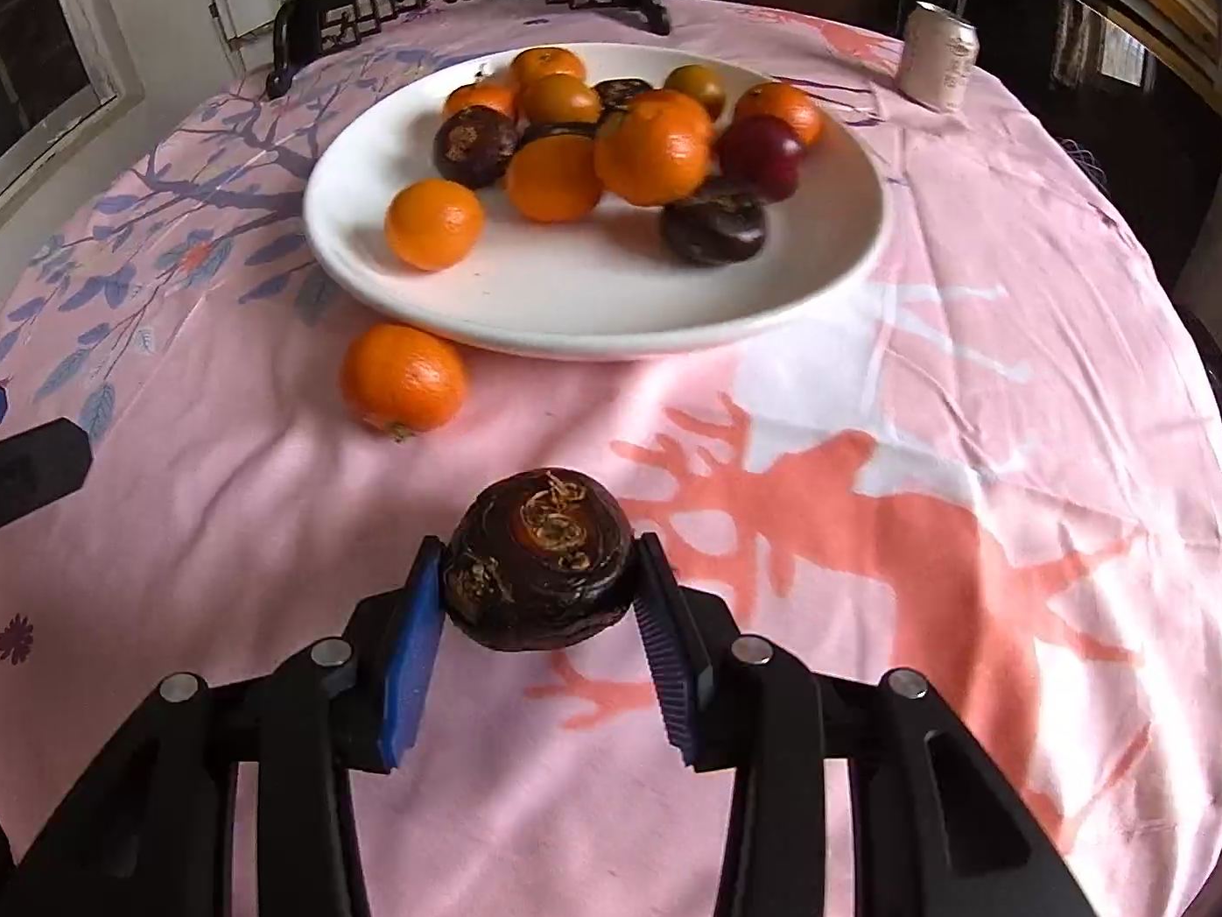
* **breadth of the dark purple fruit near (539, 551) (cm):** 3.8
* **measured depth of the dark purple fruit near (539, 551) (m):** 0.105
